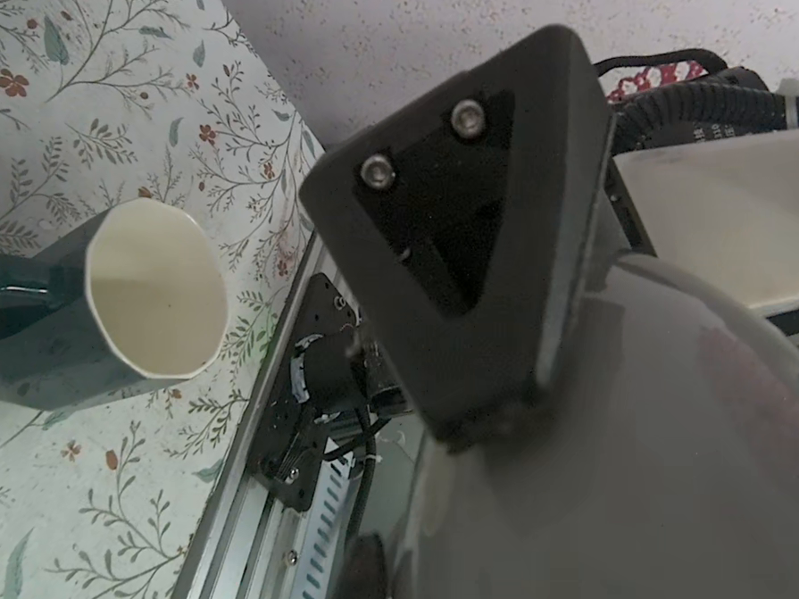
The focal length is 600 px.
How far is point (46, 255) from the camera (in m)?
0.259
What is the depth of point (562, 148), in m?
0.096
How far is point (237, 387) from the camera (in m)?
0.462
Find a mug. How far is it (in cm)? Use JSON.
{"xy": [139, 277], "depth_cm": 32.6}
